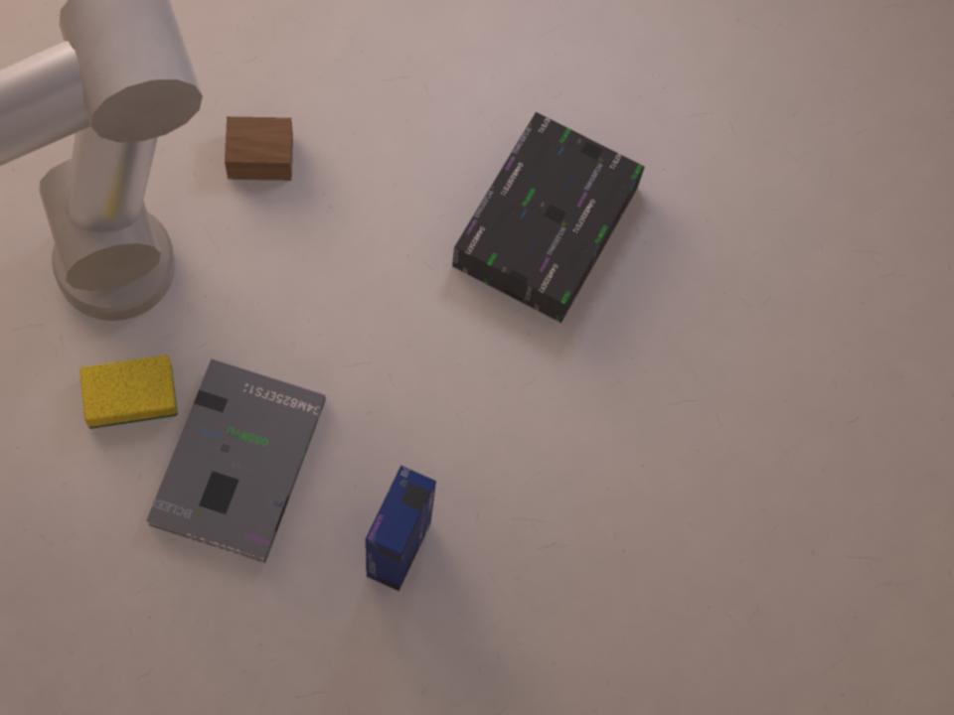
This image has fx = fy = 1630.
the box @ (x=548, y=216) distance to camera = 1.96 m
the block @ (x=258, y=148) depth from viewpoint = 1.98 m
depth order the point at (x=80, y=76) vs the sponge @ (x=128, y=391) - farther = the sponge @ (x=128, y=391)
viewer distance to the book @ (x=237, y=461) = 1.87 m
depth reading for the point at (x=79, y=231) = 1.79 m
